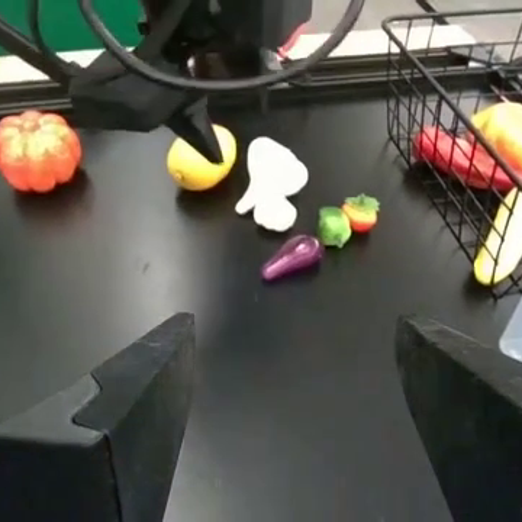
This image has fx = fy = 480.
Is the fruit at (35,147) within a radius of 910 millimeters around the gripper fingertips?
Yes
